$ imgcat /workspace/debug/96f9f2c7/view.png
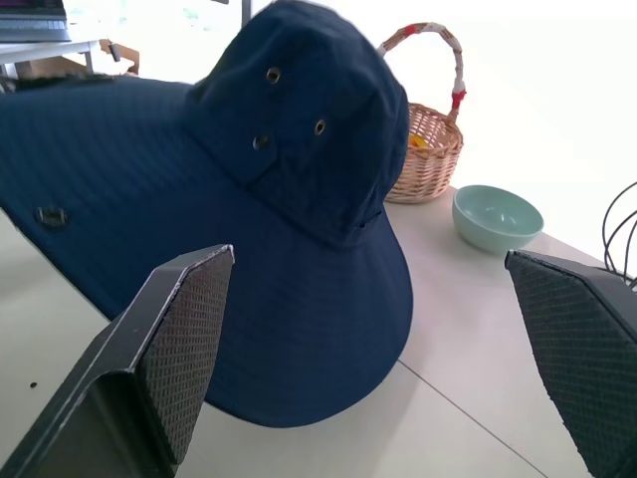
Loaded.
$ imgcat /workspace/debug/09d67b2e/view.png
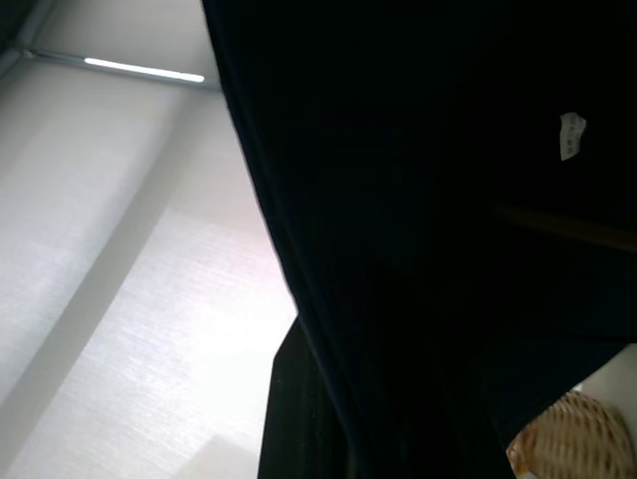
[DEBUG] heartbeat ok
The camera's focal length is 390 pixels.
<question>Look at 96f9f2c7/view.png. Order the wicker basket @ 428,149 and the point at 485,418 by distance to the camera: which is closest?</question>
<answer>point at 485,418</answer>
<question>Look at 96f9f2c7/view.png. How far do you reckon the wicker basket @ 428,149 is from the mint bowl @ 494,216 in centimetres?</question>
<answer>15.7</answer>
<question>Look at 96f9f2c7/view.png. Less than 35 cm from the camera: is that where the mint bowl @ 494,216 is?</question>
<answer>Nope</answer>
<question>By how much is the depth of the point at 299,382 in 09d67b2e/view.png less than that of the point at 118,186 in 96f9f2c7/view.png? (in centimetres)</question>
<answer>9.7</answer>
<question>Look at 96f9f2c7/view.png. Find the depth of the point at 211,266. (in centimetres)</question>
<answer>8.7</answer>
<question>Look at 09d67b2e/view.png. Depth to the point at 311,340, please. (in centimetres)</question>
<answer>6.4</answer>
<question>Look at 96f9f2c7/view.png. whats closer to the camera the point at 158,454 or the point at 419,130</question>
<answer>point at 158,454</answer>
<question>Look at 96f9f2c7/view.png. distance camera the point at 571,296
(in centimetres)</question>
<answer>7.6</answer>
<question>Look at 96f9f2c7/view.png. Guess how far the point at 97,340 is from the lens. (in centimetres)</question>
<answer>6.2</answer>
